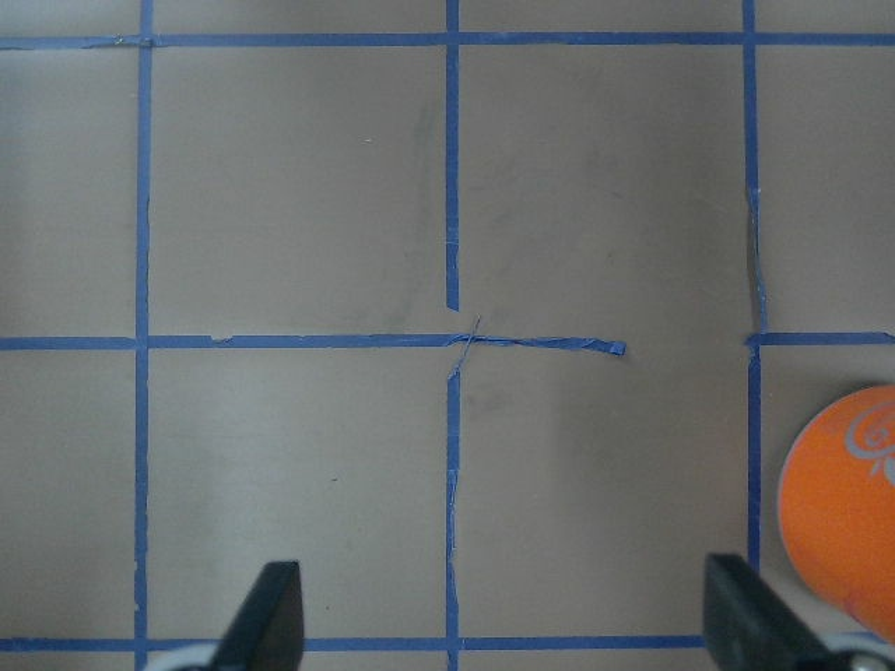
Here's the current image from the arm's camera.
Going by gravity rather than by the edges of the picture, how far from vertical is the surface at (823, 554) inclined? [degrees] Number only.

1

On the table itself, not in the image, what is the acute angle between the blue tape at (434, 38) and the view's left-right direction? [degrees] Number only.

0

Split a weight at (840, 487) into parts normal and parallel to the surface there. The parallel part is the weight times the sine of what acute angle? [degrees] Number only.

89

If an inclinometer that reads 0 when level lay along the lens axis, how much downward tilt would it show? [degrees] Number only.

89

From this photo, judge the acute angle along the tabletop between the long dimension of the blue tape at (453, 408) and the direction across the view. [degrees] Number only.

90

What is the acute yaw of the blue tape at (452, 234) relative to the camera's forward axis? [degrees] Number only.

0

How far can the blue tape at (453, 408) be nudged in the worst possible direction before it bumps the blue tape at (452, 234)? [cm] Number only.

5

